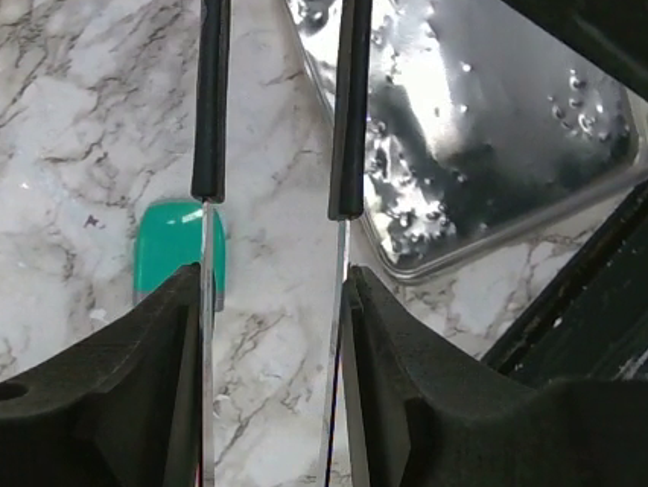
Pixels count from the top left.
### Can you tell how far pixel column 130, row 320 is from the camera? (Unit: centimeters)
10.4

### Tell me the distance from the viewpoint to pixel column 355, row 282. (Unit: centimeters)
12.8

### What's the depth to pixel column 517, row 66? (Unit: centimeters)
32.7

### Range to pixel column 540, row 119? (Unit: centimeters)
33.6

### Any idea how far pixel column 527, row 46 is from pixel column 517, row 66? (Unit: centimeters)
1.2

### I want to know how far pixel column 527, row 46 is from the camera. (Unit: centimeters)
32.7

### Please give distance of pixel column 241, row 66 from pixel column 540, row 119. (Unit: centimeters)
17.0

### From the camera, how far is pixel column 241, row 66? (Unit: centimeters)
29.2

